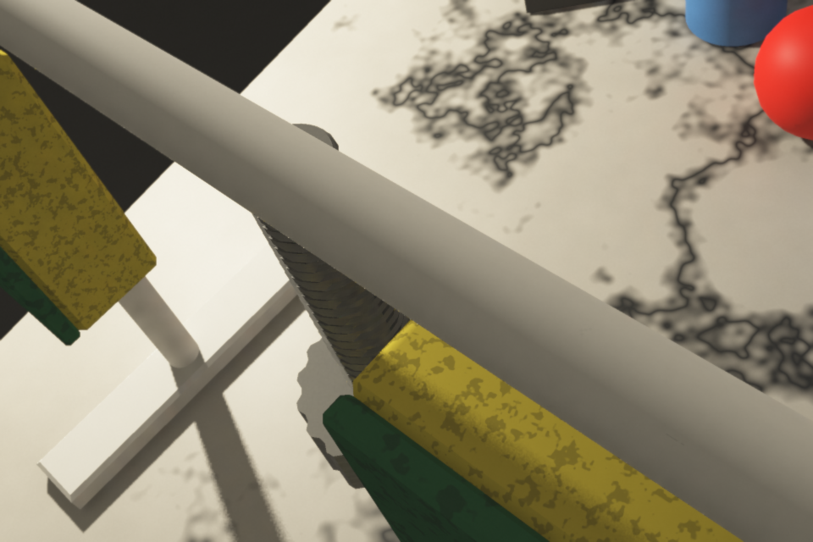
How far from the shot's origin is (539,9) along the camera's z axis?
1.823ft

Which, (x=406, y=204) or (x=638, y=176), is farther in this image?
(x=638, y=176)

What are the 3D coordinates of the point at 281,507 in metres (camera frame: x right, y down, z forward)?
(-0.053, 0.100, 0.416)

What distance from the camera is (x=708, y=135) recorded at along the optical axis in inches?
18.87

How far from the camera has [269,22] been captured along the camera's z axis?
1680 mm

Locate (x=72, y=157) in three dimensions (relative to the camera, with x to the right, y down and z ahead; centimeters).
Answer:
(-9.4, -3.2, 27.8)

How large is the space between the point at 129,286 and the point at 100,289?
0.43 inches

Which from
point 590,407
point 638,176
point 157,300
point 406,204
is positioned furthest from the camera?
point 638,176

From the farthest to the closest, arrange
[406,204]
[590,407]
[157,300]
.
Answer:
[157,300], [406,204], [590,407]

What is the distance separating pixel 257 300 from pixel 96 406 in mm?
88

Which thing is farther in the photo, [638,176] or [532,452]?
[638,176]

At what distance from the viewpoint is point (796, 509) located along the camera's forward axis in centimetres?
10.2

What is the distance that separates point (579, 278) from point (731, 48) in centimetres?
16.0

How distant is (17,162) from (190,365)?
204 millimetres

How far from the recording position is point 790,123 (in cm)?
44.2

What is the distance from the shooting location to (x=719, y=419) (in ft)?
0.356

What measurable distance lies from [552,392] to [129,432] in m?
0.356

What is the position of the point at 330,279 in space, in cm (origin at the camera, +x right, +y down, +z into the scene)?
(-1.5, 0.2, 19.0)

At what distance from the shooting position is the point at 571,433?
0.139 metres

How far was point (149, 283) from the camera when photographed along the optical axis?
0.419 m

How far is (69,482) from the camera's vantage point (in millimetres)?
434

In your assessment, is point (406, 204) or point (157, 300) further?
point (157, 300)

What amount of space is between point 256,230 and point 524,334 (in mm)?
402
